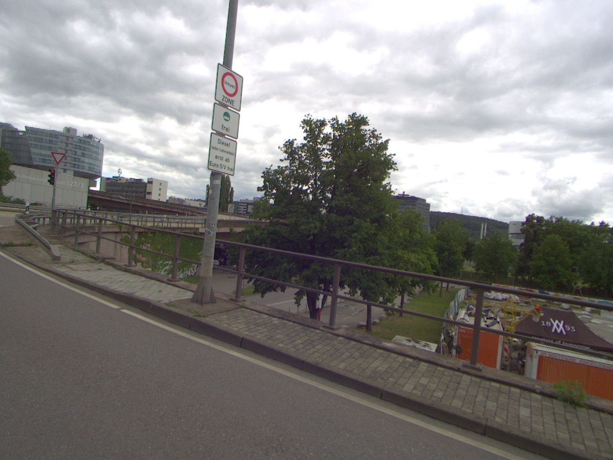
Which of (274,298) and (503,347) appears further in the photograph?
(274,298)

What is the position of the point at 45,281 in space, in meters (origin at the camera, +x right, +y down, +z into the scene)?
(-5.14, 0.97, 7.31)

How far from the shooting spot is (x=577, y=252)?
7633 centimetres

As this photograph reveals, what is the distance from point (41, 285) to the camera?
7.01m

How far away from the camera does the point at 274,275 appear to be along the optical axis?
18442 mm

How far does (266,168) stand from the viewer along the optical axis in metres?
21.6

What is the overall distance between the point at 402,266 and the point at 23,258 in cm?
2064

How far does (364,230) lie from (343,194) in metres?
2.90

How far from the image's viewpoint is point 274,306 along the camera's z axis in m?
36.4

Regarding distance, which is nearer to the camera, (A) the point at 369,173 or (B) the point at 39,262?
(B) the point at 39,262

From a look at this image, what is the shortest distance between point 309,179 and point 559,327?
17311 mm

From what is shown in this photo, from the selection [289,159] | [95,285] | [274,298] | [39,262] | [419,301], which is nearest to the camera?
[95,285]

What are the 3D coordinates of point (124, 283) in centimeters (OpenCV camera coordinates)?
(-373, 106, 765)

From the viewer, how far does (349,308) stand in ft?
131

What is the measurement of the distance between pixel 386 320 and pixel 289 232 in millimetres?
16159

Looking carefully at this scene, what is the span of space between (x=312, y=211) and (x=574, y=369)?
520 inches

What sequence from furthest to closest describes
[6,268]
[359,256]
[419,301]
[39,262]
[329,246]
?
[419,301], [329,246], [359,256], [39,262], [6,268]

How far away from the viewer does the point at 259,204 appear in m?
22.1

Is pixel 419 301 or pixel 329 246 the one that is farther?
pixel 419 301

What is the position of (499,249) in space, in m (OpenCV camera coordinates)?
(33.57, 3.25, 66.52)

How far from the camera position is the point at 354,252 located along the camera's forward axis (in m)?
17.5

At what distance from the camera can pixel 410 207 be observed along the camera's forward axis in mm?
35285

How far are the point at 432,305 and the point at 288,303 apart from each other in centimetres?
1860
